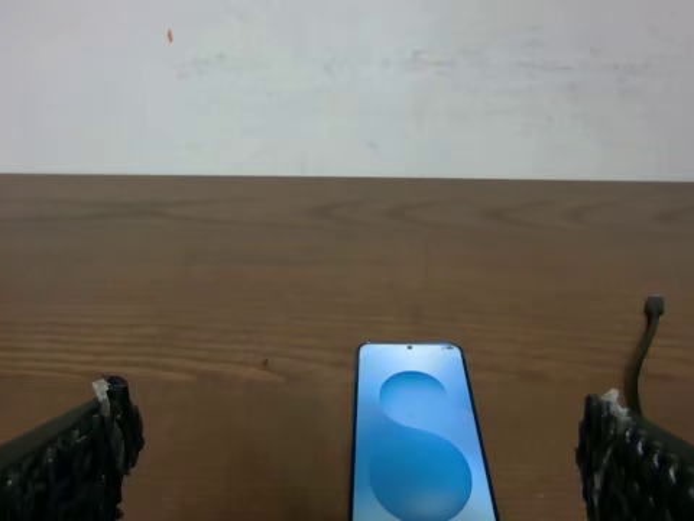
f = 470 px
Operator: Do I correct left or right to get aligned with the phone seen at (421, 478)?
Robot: right
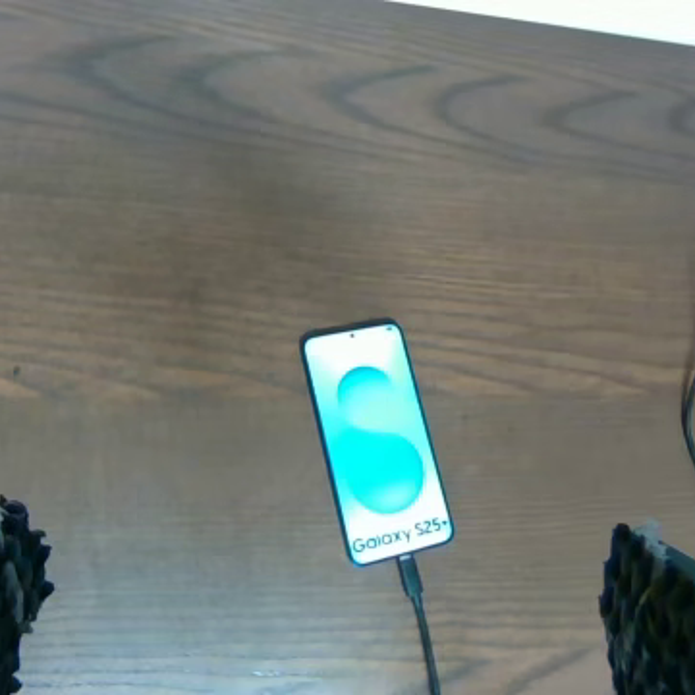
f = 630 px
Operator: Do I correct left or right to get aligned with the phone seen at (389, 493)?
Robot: right
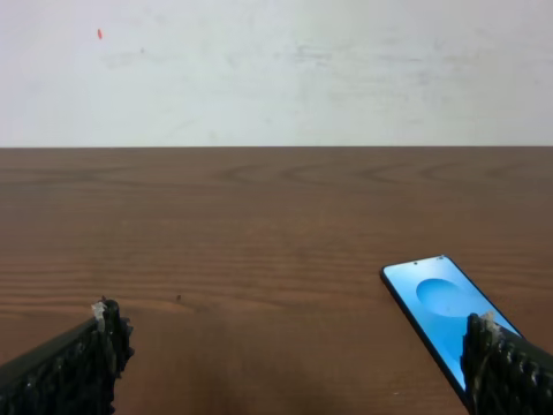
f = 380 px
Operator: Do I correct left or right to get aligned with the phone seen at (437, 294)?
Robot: right
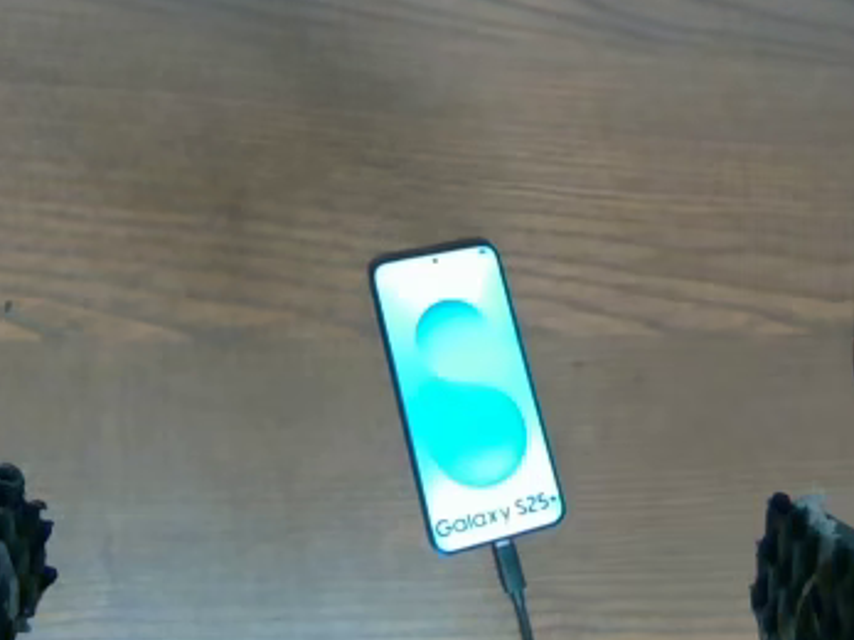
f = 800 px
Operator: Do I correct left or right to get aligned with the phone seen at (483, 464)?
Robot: right
